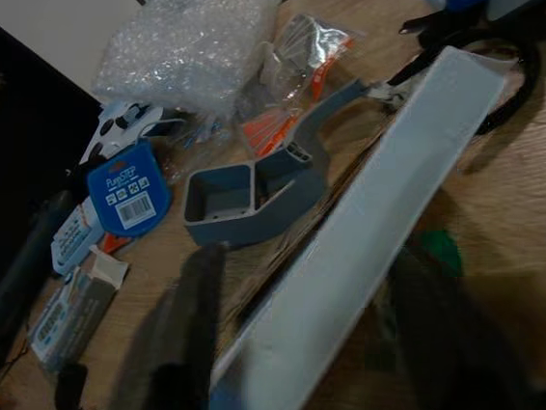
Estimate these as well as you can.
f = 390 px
Does the surface at (x=247, y=81) appear closer to the camera than the box at (x=368, y=219) in this picture? Write 1 for yes and 0 for no.
0
Camera-to-surface at (x=493, y=170) range? Use centimeters. No need to be exact.
18
For the surface at (x=189, y=26) and the surface at (x=388, y=165), whose distance to the camera is larger?
surface at (x=189, y=26)
Based on this photo, what's the distance between the box at (x=368, y=219) and the surface at (x=493, y=170)? Use centimeters. No need to be exact.
12
Depth reading at the surface at (x=55, y=270)? Use centimeters. No need to be exact.
45
Depth to the surface at (x=175, y=97), please. Use centimeters. No need to be exact.
35
Give me the depth of the surface at (x=93, y=318). Use centimeters. No need to be exact.
35
What distance separates the surface at (x=175, y=97) from the surface at (x=247, y=81)? Use centimeters. No need to be exact.
7
